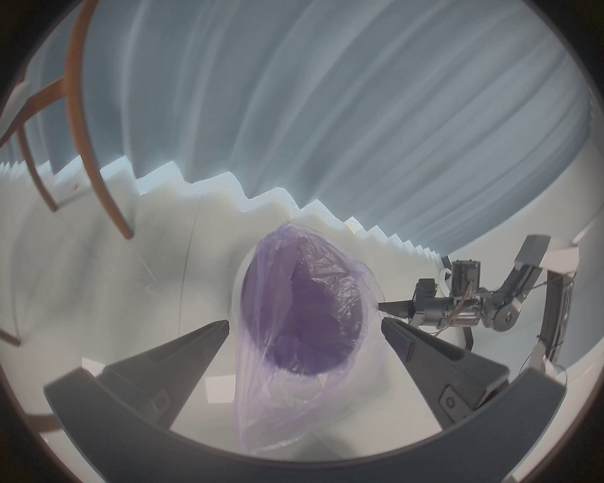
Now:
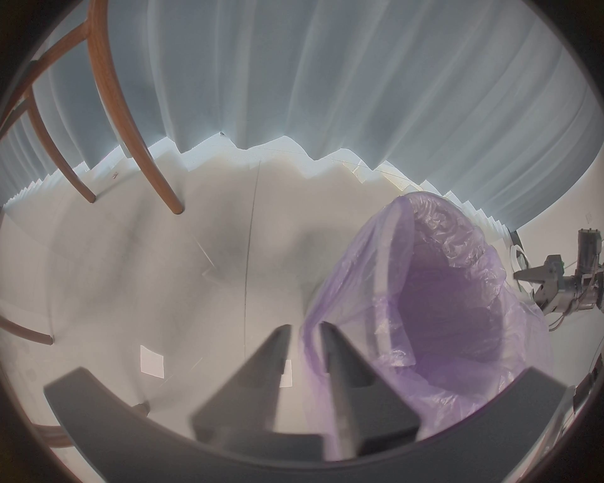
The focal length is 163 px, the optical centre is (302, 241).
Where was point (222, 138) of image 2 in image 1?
[174, 167]
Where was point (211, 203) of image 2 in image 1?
[157, 230]
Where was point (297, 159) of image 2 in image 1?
[236, 194]
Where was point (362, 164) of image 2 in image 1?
[293, 202]
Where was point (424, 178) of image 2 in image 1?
[350, 215]
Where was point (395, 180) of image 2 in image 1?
[325, 216]
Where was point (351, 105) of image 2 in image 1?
[285, 155]
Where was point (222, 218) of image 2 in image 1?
[165, 245]
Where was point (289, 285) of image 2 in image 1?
[215, 305]
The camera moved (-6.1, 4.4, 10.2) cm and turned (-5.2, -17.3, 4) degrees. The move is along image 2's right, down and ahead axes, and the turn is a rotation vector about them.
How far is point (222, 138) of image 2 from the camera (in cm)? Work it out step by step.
Match in image 1: (174, 167)
Lens distortion: too large to triangulate
Depth ≈ 43.3 cm
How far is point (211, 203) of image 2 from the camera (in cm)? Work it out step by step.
Match in image 1: (157, 230)
Lens distortion: too large to triangulate
Depth ≈ 33.9 cm
